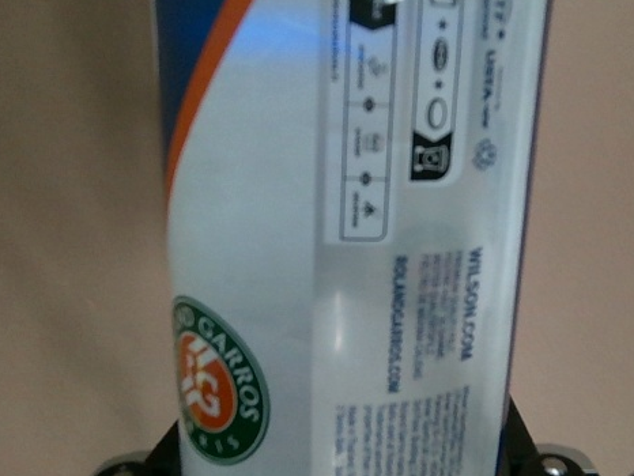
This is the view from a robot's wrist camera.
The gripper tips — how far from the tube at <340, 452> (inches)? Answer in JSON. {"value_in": 2.9}
